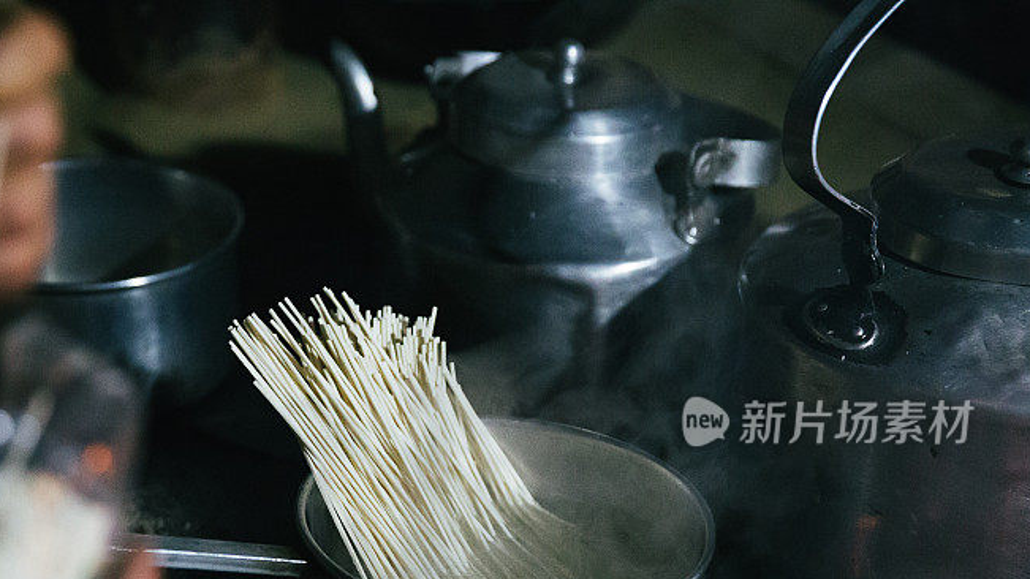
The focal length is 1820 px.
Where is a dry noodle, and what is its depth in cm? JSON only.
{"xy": [407, 461], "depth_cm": 85.8}
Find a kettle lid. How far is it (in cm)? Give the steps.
Location: (565, 114)
Endpoints: (450, 109), (682, 117)
Apparent size = sqrt((682 - 450)**2 + (117 - 109)**2) = 232 px
True size ~ 13.0 cm
Depth = focal length * true size / apparent size = 1820 * 13.0 / 232 = 102.0 cm
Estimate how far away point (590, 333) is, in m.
0.993
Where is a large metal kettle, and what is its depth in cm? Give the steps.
Location: (556, 206)
Endpoints: (378, 215), (774, 174)
Apparent size = sqrt((774 - 378)**2 + (215 - 174)**2) = 398 px
True size ~ 22.0 cm
Depth = focal length * true size / apparent size = 1820 * 22.0 / 398 = 100.6 cm
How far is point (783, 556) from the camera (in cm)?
91.0
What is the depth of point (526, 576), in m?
0.867
